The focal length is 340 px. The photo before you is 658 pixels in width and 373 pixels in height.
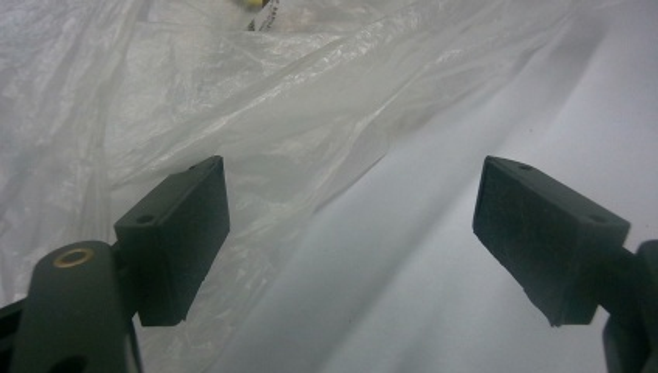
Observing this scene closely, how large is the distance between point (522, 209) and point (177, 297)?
3.46 inches

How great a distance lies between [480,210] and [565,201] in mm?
27

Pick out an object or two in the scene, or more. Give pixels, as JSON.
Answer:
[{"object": "bag", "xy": [233, 100]}]

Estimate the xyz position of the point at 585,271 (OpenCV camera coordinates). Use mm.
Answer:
(57, 19, 75)

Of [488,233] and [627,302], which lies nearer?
[627,302]

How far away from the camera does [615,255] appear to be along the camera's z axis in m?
0.07

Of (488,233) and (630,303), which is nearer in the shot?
(630,303)

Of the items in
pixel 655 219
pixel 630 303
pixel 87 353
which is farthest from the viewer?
pixel 655 219

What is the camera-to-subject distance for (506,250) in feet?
0.31

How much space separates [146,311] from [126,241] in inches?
0.66

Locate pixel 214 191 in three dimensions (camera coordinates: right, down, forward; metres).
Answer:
(-0.033, 0.001, 0.097)

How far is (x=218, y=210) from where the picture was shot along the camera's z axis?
0.10 metres

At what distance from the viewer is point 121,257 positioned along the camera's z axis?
2.70 inches

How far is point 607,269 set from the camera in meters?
0.07

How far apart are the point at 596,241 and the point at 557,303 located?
0.02 m

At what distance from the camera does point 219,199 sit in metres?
0.10

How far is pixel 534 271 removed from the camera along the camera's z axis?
85 millimetres

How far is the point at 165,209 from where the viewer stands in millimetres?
73
